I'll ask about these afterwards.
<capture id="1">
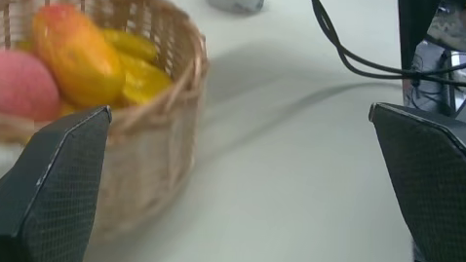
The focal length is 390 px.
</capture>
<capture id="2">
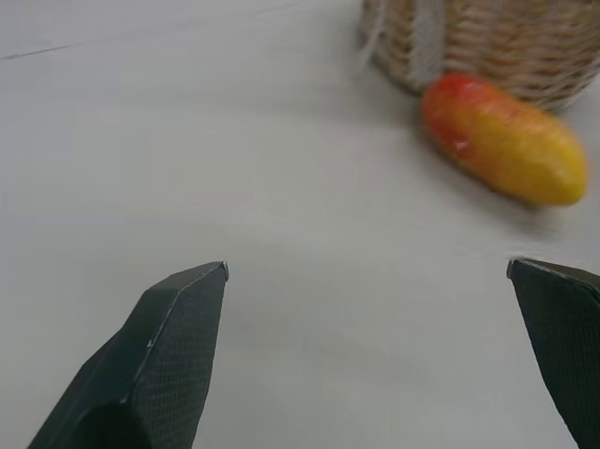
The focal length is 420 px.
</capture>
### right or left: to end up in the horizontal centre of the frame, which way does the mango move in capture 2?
left

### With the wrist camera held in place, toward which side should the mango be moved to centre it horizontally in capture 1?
right

